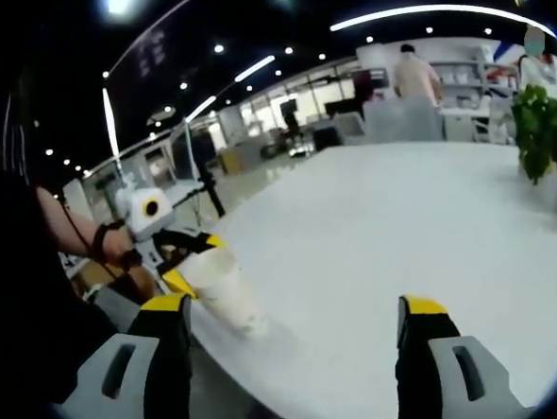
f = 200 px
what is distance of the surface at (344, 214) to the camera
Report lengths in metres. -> 0.495 metres
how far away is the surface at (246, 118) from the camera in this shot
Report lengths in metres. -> 5.495 metres
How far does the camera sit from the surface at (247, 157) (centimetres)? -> 535.9 centimetres
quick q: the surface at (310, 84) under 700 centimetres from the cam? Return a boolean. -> true
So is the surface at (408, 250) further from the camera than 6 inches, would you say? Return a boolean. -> true
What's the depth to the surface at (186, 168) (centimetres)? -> 71.2 centimetres
